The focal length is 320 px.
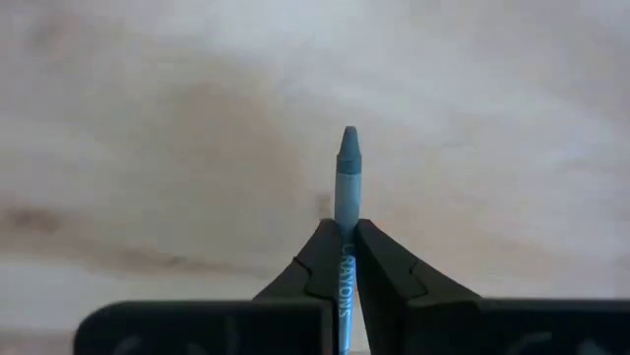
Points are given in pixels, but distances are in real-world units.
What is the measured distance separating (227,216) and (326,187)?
0.164ft

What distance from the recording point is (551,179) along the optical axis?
203 millimetres

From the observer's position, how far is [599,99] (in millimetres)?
193

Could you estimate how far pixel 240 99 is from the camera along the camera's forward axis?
0.452 feet

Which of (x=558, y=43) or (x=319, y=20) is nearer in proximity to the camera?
(x=319, y=20)

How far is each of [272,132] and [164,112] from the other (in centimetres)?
4.5

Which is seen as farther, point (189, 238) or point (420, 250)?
point (420, 250)

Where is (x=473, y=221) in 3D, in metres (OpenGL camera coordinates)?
(0.097, -0.025, -0.196)

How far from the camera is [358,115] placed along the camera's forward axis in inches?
6.09

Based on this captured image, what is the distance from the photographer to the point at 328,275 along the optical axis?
0.067 m

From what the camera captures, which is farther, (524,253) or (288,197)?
(524,253)

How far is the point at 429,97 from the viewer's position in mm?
162

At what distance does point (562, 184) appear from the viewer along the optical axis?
0.681ft

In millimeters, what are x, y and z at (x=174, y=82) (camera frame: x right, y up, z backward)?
(-58, 40, -129)

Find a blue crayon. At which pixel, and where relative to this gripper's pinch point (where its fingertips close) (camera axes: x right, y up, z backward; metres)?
[346,187], offset (-0.001, 0.017, 0.013)

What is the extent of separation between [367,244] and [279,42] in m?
0.095

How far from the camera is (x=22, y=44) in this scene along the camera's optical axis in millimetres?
112

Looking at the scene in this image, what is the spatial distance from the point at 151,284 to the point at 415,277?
0.136 m
